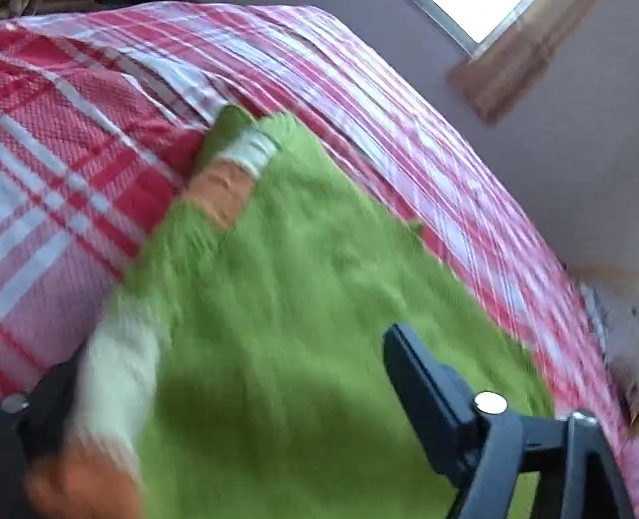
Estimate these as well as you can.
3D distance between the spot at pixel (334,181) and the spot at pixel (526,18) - 198.1 cm
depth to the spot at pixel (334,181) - 22.1 cm
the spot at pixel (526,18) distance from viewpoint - 140.5 cm
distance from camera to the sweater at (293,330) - 13.7 cm
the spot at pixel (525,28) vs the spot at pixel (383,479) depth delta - 129.7 cm
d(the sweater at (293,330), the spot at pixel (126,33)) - 23.7 cm
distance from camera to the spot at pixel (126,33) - 20.6 cm
